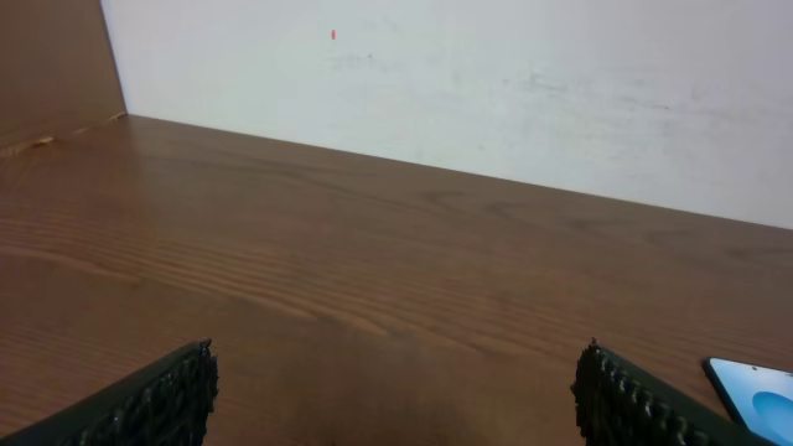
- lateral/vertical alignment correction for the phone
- right 273mm, then down 176mm
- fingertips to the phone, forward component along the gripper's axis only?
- 152mm
